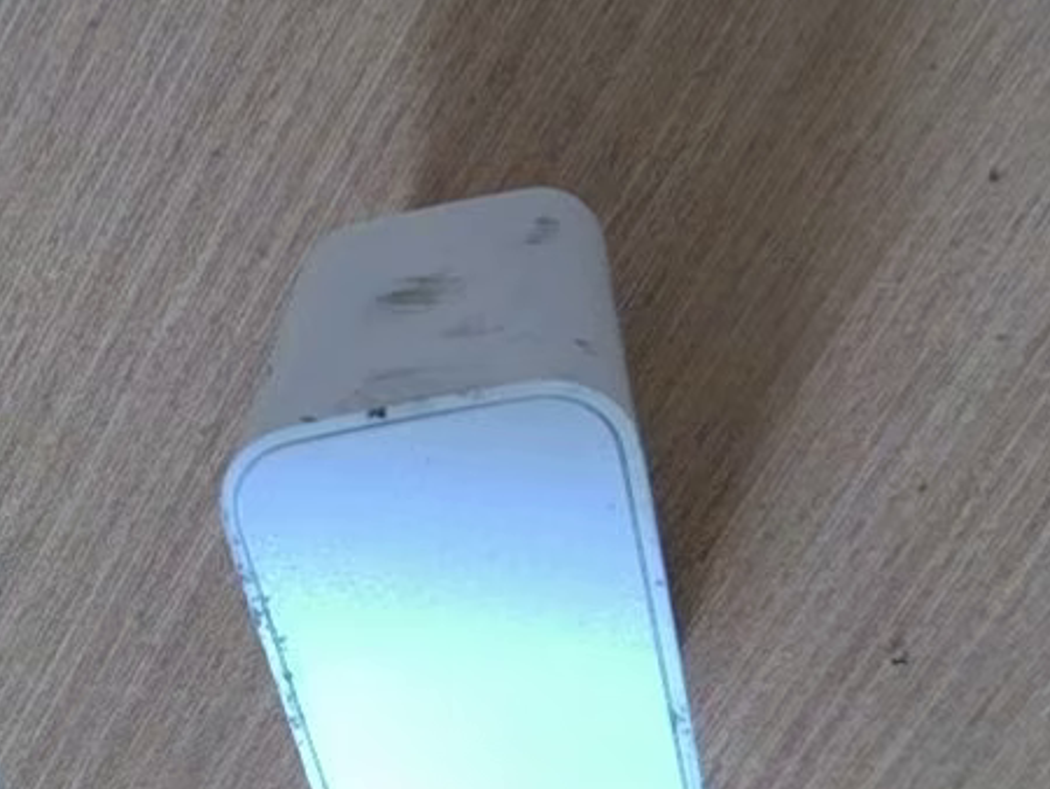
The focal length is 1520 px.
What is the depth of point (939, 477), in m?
0.151
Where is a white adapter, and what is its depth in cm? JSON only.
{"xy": [435, 489], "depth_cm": 9.9}
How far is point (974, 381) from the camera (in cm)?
14.9
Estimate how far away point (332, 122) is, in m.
0.152
